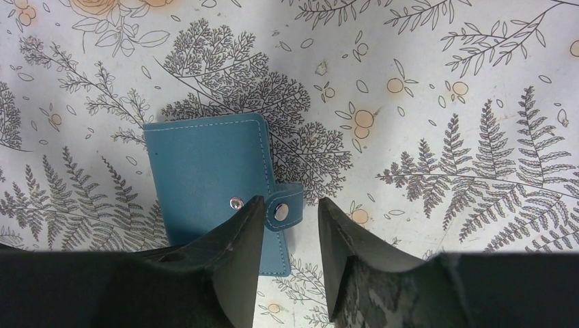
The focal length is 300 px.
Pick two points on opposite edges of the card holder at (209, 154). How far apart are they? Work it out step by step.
Real span ≈ 8.8 cm
Edges: (160, 205), (302, 190)
Span in pixels = √((302 − 160)² + (205 − 190)²) = 143 px
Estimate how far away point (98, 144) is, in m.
0.197
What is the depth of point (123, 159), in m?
0.197
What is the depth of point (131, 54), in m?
0.178
